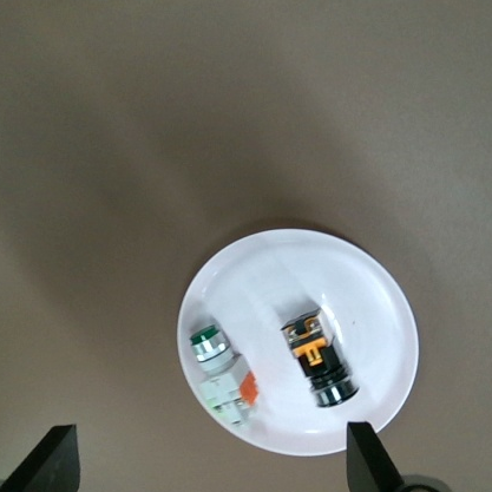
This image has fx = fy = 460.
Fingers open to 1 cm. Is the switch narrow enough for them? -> No
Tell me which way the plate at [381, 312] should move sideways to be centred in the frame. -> Left
